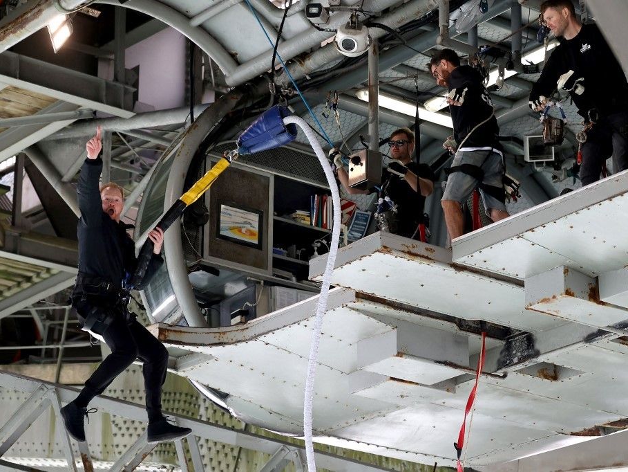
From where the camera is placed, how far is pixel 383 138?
25.0 meters

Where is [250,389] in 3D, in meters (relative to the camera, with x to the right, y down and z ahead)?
(-0.59, 1.43, 20.22)

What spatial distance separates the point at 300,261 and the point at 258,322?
5029mm

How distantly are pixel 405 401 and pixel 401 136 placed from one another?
2613 mm

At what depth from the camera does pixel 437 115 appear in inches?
900

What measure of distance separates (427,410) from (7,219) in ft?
36.9

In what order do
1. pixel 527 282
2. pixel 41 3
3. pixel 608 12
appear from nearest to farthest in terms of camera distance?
pixel 608 12
pixel 527 282
pixel 41 3

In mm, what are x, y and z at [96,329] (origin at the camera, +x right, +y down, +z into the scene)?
(-1602, 684, 15972)

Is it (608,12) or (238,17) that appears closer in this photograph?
(608,12)

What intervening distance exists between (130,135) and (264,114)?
39.9 feet

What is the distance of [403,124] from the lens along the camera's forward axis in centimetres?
2353

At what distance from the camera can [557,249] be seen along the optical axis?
13207 mm

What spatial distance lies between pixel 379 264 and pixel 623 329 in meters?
2.02

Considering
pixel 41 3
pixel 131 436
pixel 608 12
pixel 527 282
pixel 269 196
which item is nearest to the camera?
pixel 608 12

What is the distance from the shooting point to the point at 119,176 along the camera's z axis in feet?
102

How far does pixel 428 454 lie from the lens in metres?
22.8

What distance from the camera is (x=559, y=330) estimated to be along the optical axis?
16.2m

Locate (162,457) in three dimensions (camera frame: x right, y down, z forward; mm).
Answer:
(-2185, 3198, 31338)

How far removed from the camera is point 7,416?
3602 centimetres

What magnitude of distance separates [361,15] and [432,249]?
5.44 meters

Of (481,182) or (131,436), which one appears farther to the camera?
(131,436)

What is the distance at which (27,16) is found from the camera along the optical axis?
61.3 feet

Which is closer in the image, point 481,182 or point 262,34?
point 481,182
